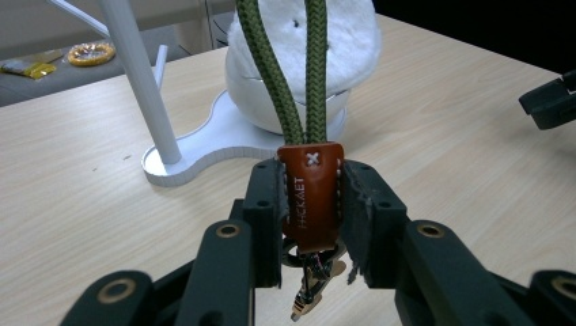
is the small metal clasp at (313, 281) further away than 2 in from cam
Yes.
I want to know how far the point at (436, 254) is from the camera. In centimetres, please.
Approximately 6.2 cm.
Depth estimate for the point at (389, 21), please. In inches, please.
Approximately 26.3 in.
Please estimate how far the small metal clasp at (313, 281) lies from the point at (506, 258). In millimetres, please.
Approximately 211 mm.
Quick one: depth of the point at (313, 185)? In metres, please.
Approximately 0.101 m.
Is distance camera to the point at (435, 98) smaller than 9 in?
No.
